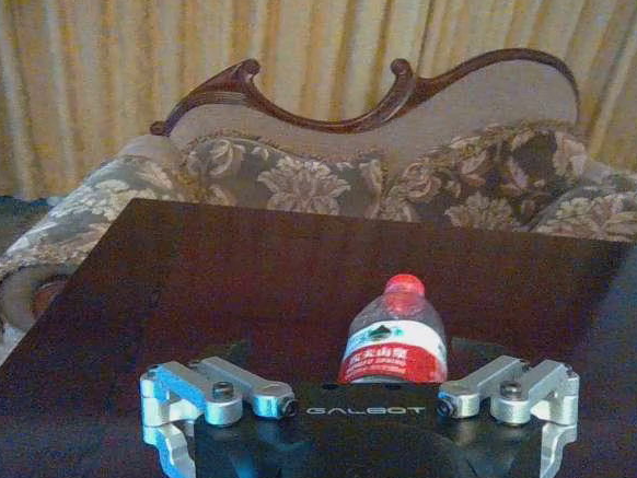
Could you estimate how far the surface at [429, 167] is from the camera? Answer in a sentence. -> The distance from the camera to the surface at [429, 167] is 151cm.
How far off is the surface at [348, 55] from whoever took this picture? Answer in a sentence. -> The depth of the surface at [348, 55] is 206cm.
Does the gap between the lens and the bottle near [394, 335] exceed 12cm? -> yes
Give me the range from the camera to the surface at [335, 247]. Answer in a sentence. -> The camera sees the surface at [335, 247] at a depth of 49cm.
How far off is the surface at [627, 444] from whoever took this picture? Answer in a sentence. -> In camera coordinates, the surface at [627, 444] has a depth of 28cm.
So how far away from us is the surface at [406, 171] in this picture? Answer in a sentence. -> From the lens, the surface at [406, 171] is about 154cm away.
